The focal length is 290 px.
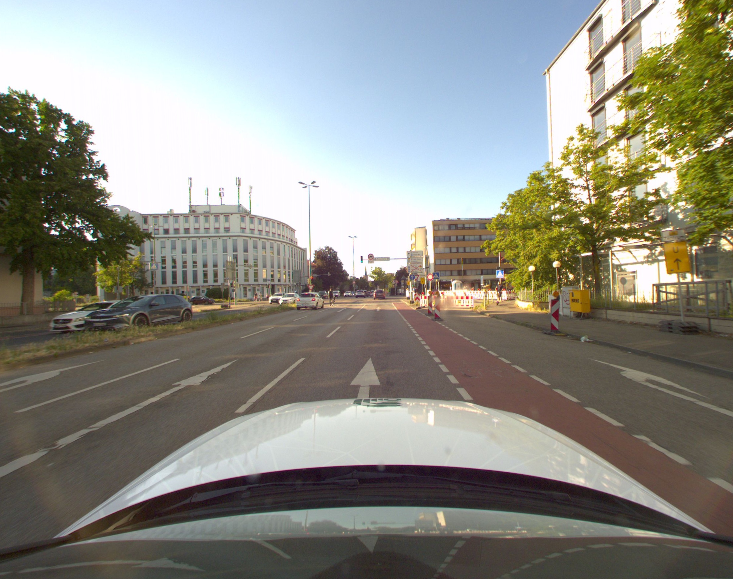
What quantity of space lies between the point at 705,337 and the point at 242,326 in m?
15.7

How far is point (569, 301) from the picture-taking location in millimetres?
13325

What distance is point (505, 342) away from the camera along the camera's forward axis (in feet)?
27.3

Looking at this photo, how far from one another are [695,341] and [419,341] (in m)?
6.86

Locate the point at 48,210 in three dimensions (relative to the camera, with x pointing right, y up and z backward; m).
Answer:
(-19.42, 4.76, -18.37)

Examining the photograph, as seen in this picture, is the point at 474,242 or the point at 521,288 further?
the point at 474,242

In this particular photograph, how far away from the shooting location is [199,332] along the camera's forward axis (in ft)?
39.3

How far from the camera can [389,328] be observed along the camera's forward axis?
38.6 ft

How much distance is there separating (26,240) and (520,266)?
3125 cm

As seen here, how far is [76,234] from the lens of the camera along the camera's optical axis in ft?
73.3

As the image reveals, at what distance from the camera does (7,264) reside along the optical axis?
21749 millimetres

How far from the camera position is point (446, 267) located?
71.6m

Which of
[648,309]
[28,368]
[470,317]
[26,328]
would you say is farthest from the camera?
[26,328]

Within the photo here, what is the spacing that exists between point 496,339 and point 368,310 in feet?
48.4

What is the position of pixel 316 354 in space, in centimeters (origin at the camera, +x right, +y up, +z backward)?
(-122, -158, -722)

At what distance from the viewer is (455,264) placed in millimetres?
71581

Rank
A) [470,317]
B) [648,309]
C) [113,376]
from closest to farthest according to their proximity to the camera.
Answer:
1. [113,376]
2. [648,309]
3. [470,317]

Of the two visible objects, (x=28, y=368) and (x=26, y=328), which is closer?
(x=28, y=368)

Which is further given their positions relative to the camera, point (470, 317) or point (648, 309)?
point (470, 317)

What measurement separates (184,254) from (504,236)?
237 feet

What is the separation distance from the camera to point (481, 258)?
7183 cm

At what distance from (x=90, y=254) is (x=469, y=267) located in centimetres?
6748

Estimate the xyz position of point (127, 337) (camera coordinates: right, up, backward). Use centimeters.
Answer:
(-774, -153, -972)
